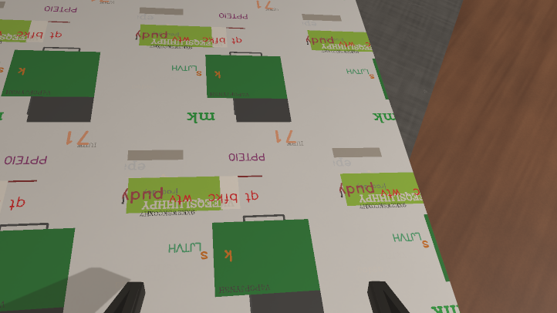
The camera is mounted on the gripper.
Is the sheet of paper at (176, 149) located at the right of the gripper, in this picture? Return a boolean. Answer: False
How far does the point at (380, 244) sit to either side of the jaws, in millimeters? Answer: 53 millimeters right
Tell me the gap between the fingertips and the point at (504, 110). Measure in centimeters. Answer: 18.7 centimeters
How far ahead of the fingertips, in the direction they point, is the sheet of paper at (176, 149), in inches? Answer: 2.9 inches
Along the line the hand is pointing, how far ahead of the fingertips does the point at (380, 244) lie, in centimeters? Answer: 4.3 centimeters
